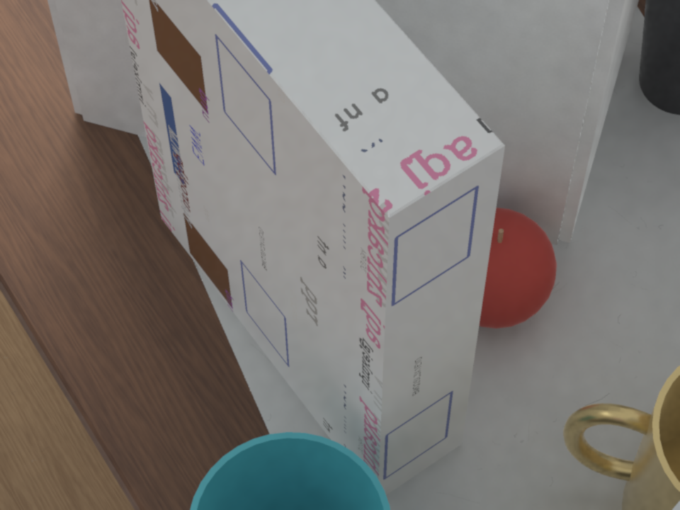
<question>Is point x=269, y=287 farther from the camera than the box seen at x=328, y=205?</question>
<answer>Yep</answer>
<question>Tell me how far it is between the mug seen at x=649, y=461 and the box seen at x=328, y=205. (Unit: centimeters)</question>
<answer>~21.6 cm</answer>
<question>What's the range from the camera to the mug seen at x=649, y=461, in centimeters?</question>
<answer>~80.9 cm</answer>
